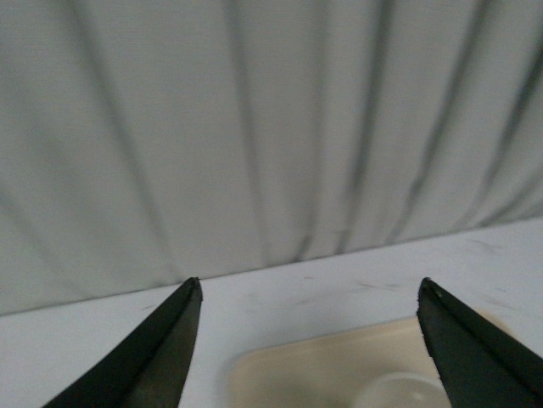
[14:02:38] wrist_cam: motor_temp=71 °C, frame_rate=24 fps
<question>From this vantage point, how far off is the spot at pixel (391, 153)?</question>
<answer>About 34 cm.</answer>
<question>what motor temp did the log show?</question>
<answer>71 °c</answer>
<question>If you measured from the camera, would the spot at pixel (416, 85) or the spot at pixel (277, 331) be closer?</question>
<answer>That's the spot at pixel (416, 85).</answer>
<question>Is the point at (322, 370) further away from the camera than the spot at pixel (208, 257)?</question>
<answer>Nope</answer>
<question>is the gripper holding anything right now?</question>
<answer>no, its fingers are open with nothing between them.</answer>
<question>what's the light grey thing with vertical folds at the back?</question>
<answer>it looks like a curtain.</answer>
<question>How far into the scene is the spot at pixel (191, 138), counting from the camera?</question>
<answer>The spot at pixel (191, 138) sits about 29 cm away.</answer>
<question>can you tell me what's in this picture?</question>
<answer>two dark gripper fingers reach in over a pale marbled surface with a beige, round-cornered item and a whitish round thing on it, in front of a light grey curtain.</answer>
